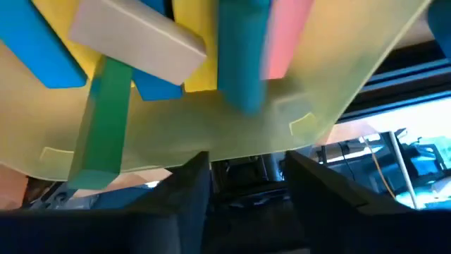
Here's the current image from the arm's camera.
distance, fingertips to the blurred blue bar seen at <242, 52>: 0.060 m
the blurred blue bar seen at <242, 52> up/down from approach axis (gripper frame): up 0.050 m
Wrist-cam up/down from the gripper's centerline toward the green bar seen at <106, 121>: up
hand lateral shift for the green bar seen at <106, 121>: left 0.065 m
